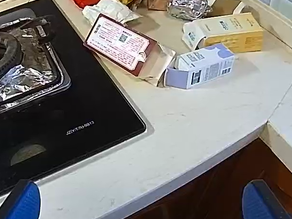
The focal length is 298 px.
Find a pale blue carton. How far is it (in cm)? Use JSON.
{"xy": [201, 67], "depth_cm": 40.6}
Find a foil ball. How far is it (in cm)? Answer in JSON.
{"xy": [188, 6], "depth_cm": 49.7}
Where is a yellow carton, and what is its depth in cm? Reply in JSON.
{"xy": [229, 31], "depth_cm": 45.6}
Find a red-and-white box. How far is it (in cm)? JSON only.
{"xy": [120, 42], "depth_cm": 43.1}
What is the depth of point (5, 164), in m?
0.327
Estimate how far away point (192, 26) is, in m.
0.470
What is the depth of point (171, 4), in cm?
50.6
